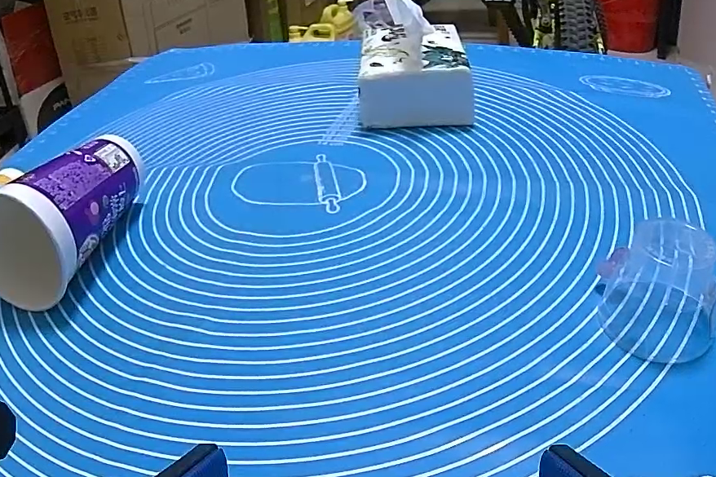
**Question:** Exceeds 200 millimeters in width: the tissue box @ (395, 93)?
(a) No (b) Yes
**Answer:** a

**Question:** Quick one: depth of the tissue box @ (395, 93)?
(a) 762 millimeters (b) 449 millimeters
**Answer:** b

